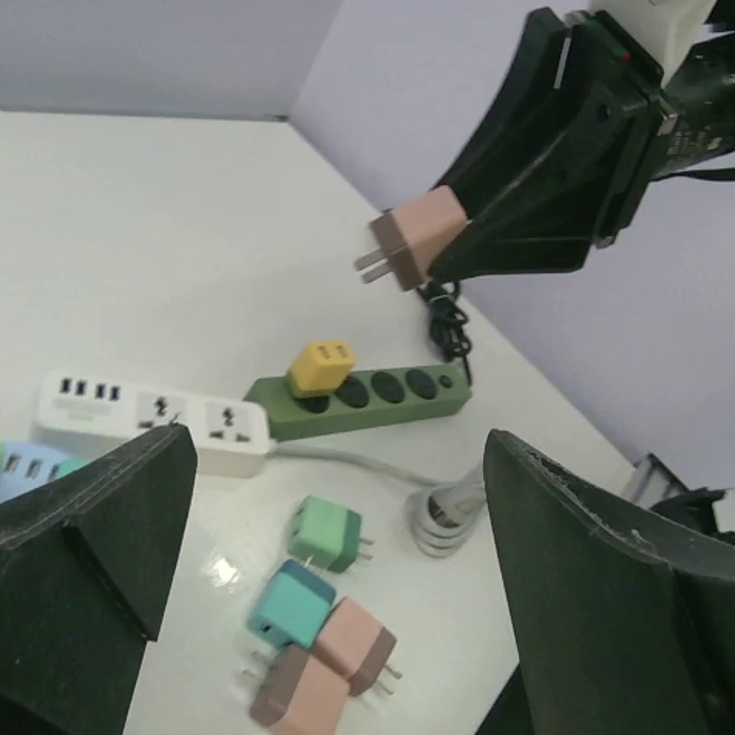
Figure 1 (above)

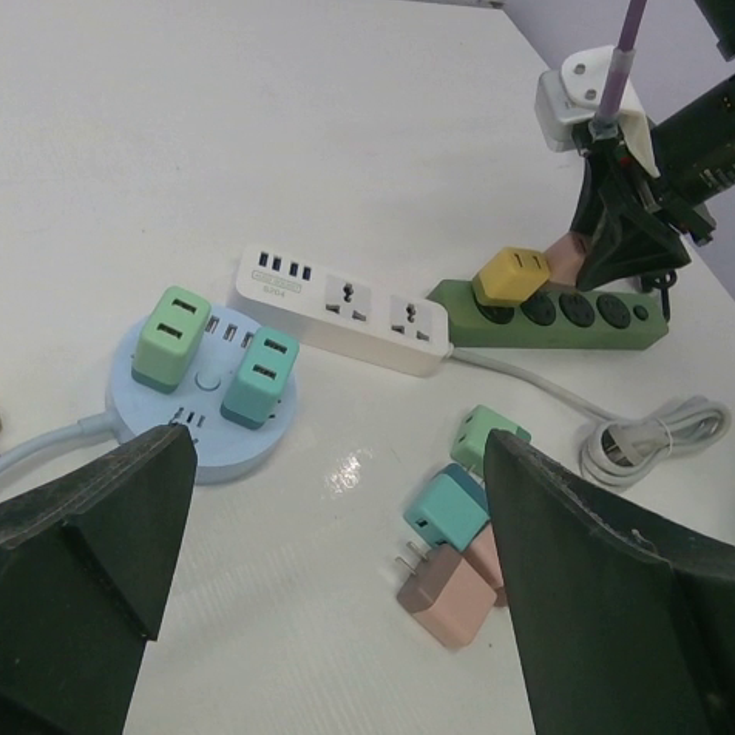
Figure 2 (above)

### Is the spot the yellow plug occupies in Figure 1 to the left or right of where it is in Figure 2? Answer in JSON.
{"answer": "left"}

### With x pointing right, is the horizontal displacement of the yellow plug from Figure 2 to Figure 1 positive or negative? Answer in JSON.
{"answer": "negative"}

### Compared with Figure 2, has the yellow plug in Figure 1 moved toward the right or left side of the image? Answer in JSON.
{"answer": "left"}

